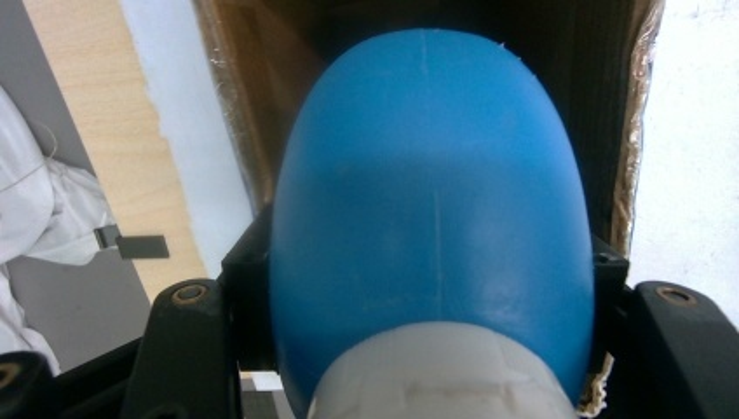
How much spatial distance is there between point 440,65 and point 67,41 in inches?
12.26

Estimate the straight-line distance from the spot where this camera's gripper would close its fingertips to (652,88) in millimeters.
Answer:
219

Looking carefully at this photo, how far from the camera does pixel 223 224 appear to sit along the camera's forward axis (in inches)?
11.40

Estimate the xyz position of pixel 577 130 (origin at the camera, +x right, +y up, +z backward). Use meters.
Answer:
(0.056, 0.021, -0.101)

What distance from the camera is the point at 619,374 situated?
7.3 centimetres

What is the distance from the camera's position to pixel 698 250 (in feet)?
0.876

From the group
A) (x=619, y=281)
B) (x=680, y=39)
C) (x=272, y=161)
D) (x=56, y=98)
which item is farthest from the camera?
(x=56, y=98)

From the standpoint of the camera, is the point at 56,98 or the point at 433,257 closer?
the point at 433,257

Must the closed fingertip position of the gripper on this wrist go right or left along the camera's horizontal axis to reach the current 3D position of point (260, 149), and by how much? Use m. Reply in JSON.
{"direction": "left", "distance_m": 0.039}

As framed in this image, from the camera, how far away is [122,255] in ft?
1.067

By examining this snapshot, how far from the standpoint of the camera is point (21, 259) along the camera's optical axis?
3.534ft

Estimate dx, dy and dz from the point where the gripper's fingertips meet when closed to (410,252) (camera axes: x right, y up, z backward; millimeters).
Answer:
(-3, 0, 51)

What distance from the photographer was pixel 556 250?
6.6 cm

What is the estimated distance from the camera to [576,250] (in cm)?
6.9

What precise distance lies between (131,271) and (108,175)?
3.008ft

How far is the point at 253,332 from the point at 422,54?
6.7 cm

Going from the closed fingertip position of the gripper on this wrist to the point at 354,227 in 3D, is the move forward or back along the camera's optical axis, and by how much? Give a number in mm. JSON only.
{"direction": "back", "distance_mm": 48}

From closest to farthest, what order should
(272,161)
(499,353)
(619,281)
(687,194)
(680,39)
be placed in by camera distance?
(499,353), (619,281), (272,161), (680,39), (687,194)

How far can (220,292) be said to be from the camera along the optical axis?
0.247ft

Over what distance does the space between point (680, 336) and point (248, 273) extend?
78 mm

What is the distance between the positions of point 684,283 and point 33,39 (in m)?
1.246

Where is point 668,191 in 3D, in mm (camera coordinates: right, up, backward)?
(202, 13, -254)

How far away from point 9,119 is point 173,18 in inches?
39.78

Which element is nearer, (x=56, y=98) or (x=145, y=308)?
(x=56, y=98)

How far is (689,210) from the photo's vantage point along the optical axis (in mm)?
257

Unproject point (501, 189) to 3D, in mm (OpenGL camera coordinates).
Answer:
(22, 3, -65)

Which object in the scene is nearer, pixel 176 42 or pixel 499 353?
pixel 499 353
